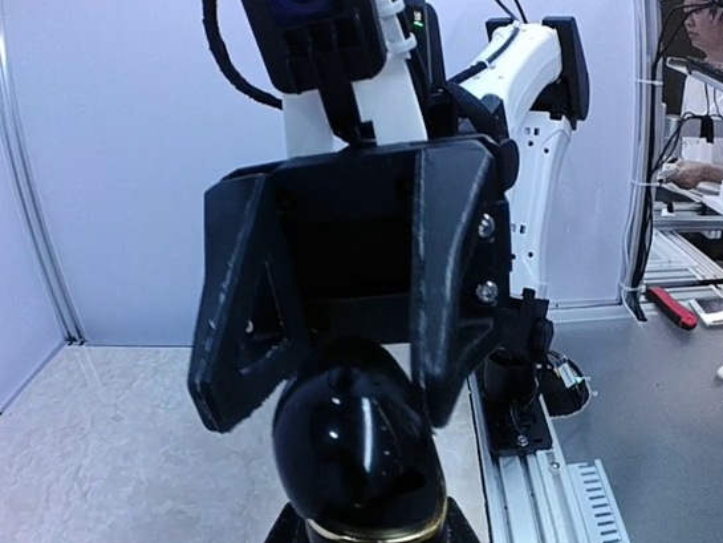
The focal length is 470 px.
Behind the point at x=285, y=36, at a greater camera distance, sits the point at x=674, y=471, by 27 centimetres.
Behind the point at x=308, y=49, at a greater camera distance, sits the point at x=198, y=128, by 52 centimetres.
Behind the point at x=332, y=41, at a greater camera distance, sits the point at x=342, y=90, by 2 centimetres.
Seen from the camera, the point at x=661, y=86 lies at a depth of 54 centimetres.
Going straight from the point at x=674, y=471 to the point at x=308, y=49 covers 51 centimetres.
